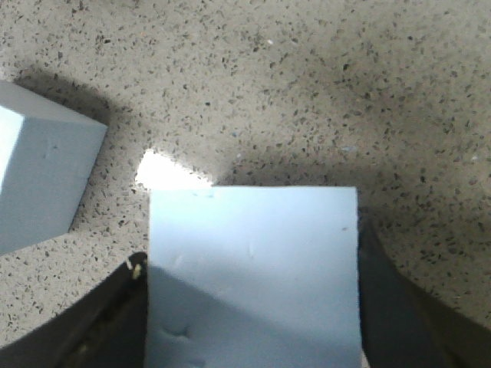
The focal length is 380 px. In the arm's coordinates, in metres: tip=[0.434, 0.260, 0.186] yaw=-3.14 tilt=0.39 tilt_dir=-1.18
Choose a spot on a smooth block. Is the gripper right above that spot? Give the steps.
Smooth block: at (50, 143)
Where the gripper would land: (252, 278)
Offset right in the picture ~ -0.083 m
Offset up in the picture ~ 0.046 m
Picture right, in the arm's axes = (cos(yaw), sin(yaw)) = (cos(-3.14), sin(-3.14)) = (-1.000, -0.002)
Picture up, in the arm's axes = (-sin(yaw), cos(yaw)) = (0.002, -1.000)
Move = offset right * picture right + offset up * picture up = -0.083 * (-1.000, -0.002) + 0.046 * (0.002, -1.000) = (0.083, -0.046) m
Target = tip + move = (0.434, 0.260) + (0.083, -0.046) = (0.517, 0.214) m
Distance to move = sqrt(0.083**2 + (-0.046)**2) = 0.095 m
Lined up (within 0.02 m)? 0.095 >= 0.02, so no
